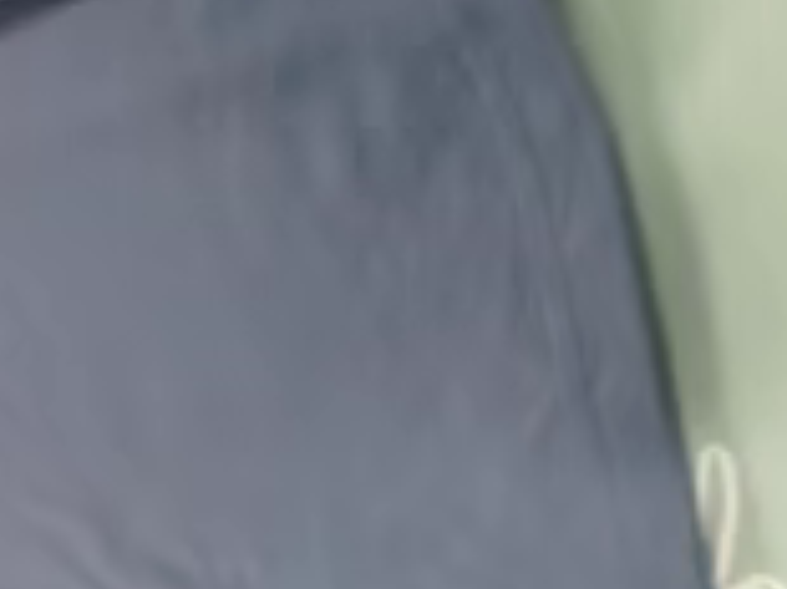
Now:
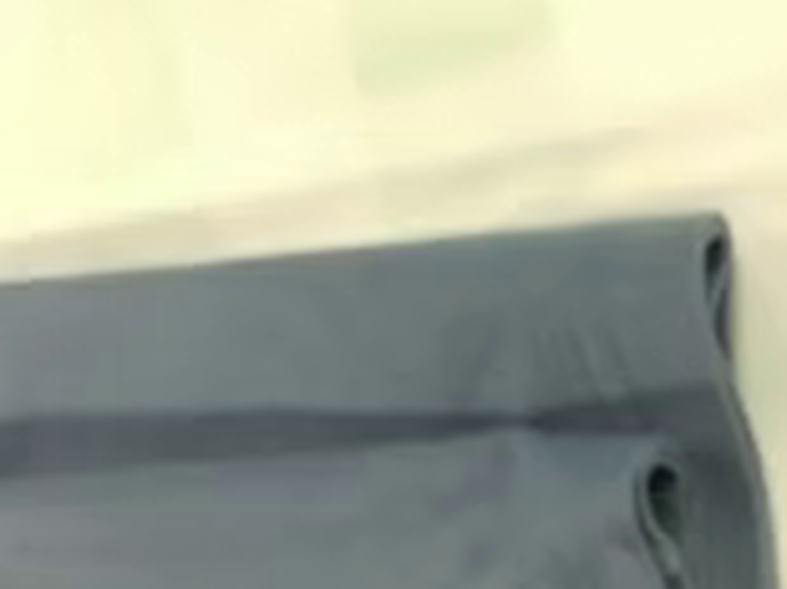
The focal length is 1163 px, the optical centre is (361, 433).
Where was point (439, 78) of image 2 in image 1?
out of view
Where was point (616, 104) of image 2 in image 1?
out of view
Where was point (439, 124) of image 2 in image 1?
out of view
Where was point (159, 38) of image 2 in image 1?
out of view
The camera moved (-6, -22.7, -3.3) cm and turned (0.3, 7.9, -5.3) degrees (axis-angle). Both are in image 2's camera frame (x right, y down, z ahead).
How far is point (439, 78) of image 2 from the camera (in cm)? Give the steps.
In image 1: out of view, so can't triangulate
Estimated depth ≈ 20.2 cm
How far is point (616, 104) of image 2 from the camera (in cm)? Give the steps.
In image 1: out of view, so can't triangulate
Estimated depth ≈ 18.5 cm
